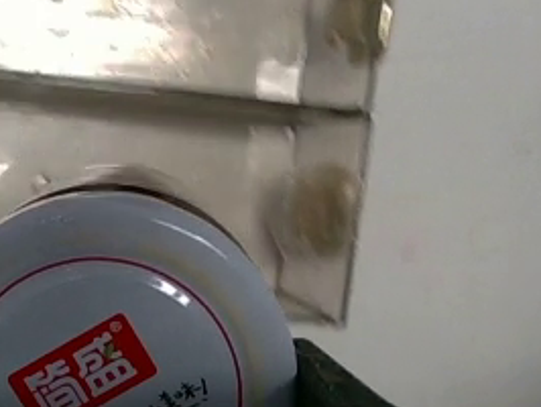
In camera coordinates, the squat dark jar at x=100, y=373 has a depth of 116 millimetres.
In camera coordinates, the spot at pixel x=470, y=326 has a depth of 401 millimetres.
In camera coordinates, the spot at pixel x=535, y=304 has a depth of 411 millimetres.
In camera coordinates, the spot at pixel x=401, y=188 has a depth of 384 millimetres.
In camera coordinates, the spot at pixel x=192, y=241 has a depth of 118 millimetres.
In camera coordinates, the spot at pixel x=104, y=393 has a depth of 116 millimetres.
